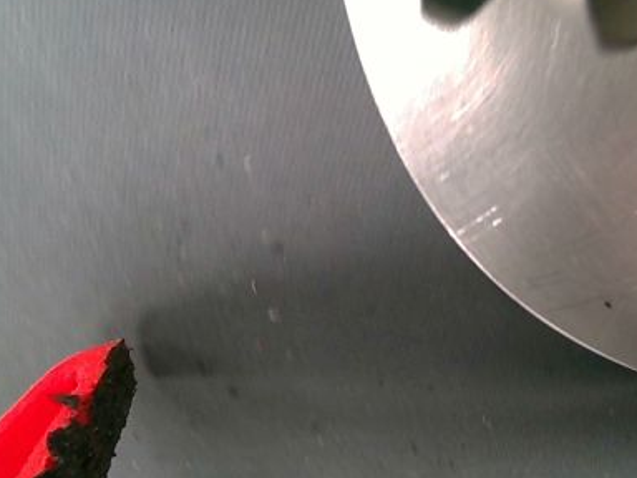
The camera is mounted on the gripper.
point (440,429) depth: 10.8 cm.
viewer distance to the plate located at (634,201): 7.8 cm.
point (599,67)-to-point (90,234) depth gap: 2.6 cm.
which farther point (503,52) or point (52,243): Point (52,243).
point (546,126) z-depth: 7.5 cm.
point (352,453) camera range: 11.2 cm.
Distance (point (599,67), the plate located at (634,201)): 1.8 cm.
